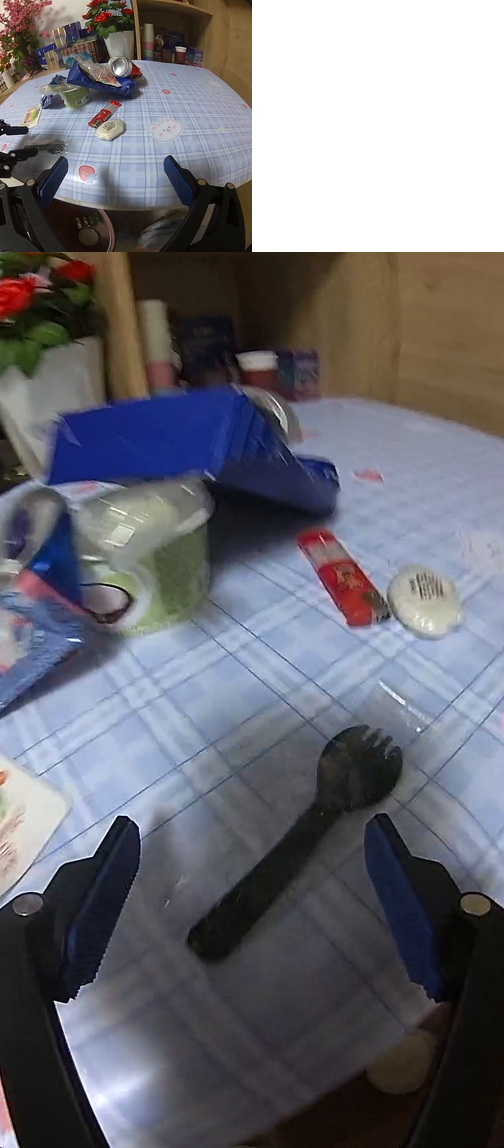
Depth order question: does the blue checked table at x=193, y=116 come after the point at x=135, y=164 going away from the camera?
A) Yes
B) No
A)
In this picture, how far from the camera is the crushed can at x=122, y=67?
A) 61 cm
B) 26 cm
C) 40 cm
B)
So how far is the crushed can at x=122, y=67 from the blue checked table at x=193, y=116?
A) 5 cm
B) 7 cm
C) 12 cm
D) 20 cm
D)
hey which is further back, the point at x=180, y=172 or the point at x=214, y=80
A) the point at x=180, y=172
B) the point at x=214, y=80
B)
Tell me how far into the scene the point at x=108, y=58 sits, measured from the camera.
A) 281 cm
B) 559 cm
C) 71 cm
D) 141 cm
C)
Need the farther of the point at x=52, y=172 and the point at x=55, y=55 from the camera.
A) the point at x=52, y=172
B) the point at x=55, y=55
B)
